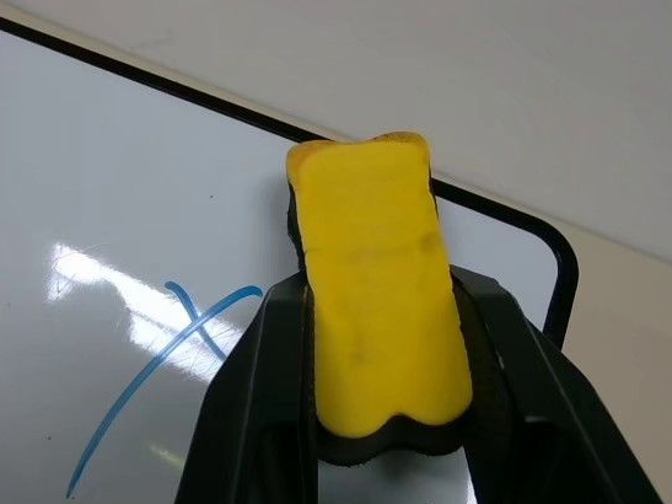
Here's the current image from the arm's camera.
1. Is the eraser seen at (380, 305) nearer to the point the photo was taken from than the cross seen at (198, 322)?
Yes.
